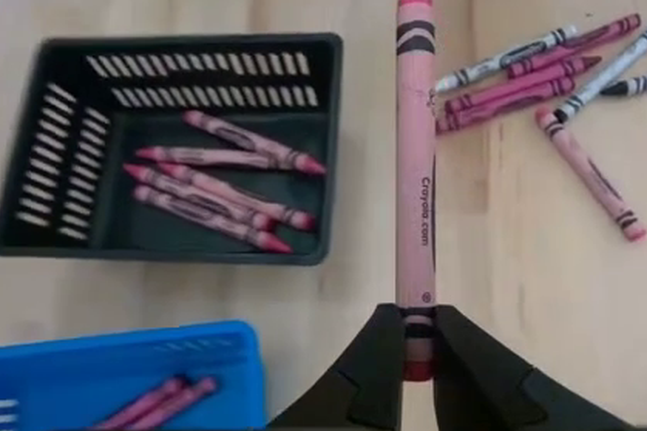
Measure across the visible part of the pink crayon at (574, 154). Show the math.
Physical span ≈ 8.4 cm
Edges: (539, 110), (640, 237)
Span in the image = √((640 − 539)² + (237 − 110)²) = 162 px
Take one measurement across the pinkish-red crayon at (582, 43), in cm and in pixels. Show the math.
Physical span ≈ 8.2 cm
Edges: (508, 75), (639, 20)
Span in the image = √((639 − 508)² + (75 − 20)²) = 142 px
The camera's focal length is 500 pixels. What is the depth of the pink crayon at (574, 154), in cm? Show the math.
Depth = focal length × physical span / span in the image = 500 × 8.4 / 162 = 25.9 cm
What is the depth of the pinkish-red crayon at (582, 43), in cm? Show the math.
Depth = focal length × physical span / span in the image = 500 × 8.2 / 142 = 28.9 cm
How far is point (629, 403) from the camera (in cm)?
23.3
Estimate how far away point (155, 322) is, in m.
0.260
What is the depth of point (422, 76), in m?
0.105
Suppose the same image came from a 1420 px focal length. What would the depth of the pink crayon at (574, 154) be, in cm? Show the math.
Depth = focal length × physical span / span in the image = 1420 × 8.4 / 162 = 73.6 cm
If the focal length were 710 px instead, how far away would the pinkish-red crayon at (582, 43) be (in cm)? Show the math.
Depth = focal length × physical span / span in the image = 710 × 8.2 / 142 = 41.0 cm
